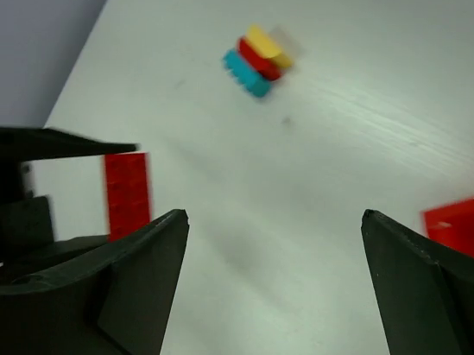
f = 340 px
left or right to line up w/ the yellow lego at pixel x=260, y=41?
left
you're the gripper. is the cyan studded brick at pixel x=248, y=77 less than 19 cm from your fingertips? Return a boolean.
false
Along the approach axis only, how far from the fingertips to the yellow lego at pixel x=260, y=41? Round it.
29 cm
